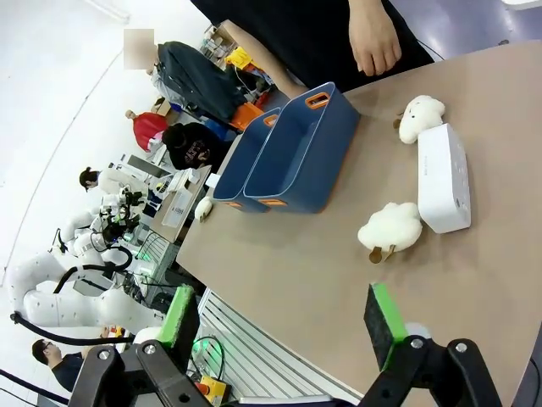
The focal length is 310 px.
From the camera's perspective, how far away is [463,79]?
0.423 meters

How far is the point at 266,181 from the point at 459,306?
0.519 m

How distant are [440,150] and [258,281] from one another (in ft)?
1.505

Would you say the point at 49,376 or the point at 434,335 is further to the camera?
the point at 49,376

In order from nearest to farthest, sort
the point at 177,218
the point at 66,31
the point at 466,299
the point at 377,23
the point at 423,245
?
the point at 466,299 < the point at 423,245 < the point at 377,23 < the point at 177,218 < the point at 66,31

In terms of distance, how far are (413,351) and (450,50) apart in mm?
2157

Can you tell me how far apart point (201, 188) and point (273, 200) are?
1.604m

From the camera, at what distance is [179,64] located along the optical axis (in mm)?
1849

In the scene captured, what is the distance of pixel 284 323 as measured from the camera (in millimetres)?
521

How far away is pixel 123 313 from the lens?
87.2cm

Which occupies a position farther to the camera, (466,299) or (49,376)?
(49,376)

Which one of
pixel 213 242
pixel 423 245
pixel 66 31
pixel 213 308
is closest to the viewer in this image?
pixel 423 245

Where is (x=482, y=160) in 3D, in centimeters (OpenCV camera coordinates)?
(28.7, -6.6, 34.5)

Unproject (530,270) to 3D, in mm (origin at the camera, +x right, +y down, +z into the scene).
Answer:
(274, 64, 237)

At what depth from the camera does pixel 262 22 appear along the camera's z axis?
0.636m

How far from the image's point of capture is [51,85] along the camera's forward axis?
11.288 ft

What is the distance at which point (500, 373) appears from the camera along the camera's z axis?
21.4 centimetres

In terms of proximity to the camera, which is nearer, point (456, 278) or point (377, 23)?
point (456, 278)

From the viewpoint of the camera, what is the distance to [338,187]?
585 mm

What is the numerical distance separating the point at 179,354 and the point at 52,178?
186.90 inches

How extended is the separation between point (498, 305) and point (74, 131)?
4.852 m

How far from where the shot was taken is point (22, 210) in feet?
11.163

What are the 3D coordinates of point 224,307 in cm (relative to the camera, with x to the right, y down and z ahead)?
(-16.0, 33.4, 100.7)
